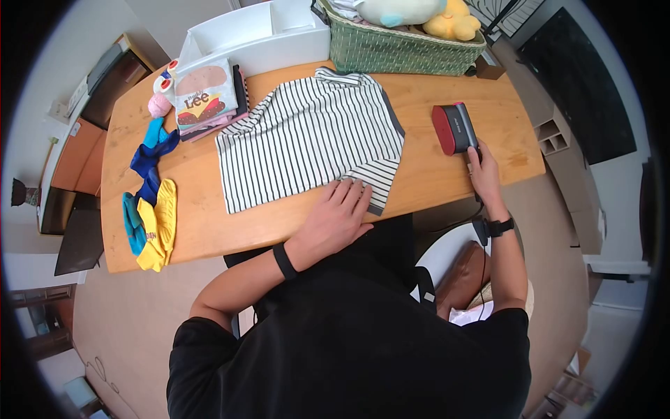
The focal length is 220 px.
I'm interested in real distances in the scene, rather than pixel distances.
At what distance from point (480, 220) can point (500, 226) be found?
6.8 cm

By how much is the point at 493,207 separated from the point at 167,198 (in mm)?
728

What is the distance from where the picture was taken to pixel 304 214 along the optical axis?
0.42 metres

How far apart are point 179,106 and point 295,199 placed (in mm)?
332

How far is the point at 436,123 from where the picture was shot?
43.8 centimetres

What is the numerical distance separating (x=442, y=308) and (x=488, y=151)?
632 mm

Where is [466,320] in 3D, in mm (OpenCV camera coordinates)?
(531, 426, 631)

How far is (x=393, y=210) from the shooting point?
440 millimetres

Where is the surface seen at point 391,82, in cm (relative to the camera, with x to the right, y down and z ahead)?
(15.7, -32.6, 46.0)

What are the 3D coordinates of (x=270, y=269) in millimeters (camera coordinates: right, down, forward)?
(-105, 103, 359)

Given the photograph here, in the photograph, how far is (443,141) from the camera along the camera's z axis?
1.403 ft

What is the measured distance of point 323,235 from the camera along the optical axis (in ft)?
1.19

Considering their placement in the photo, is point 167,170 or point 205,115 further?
point 167,170

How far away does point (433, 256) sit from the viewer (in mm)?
831

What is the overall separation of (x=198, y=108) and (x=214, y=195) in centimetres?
19.3

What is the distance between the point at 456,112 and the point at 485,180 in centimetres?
16.6

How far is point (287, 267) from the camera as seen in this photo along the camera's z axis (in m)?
0.37

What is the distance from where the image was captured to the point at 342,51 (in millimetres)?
373

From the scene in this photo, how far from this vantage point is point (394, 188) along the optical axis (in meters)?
0.44

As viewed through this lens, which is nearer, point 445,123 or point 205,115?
point 205,115
